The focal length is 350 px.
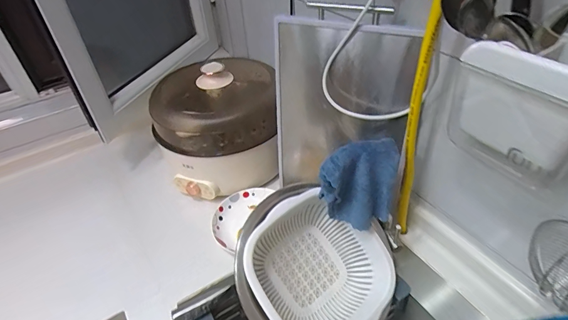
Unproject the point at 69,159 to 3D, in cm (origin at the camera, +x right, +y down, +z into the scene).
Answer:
(-63.1, -0.1, 102.7)

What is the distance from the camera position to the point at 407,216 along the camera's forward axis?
730 millimetres

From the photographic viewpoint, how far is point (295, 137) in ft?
3.01

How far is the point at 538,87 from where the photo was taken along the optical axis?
1.187 ft

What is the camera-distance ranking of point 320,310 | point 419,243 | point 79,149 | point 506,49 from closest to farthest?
point 506,49 < point 320,310 < point 419,243 < point 79,149

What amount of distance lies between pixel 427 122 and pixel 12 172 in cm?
109.8

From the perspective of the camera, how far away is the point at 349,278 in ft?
2.23

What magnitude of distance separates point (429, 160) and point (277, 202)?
30.1 centimetres

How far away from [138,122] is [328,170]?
0.72 meters

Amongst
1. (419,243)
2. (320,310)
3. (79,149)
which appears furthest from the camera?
(79,149)

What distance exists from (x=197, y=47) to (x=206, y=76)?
1.215ft

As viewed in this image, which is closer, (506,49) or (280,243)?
(506,49)

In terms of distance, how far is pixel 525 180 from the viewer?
446mm

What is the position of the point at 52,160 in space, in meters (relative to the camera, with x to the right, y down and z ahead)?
(-0.672, 0.003, 1.014)

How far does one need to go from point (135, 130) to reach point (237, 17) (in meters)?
0.47

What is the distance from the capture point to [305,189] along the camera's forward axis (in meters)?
0.64

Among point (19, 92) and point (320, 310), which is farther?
point (19, 92)

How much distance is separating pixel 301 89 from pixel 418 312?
557 mm

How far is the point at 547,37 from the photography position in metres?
0.37

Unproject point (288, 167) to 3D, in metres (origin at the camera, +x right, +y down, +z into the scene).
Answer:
(0.012, 0.019, 0.917)

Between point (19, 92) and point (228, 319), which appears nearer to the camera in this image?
point (228, 319)

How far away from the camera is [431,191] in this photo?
0.69 m

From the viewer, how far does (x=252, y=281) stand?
1.885ft
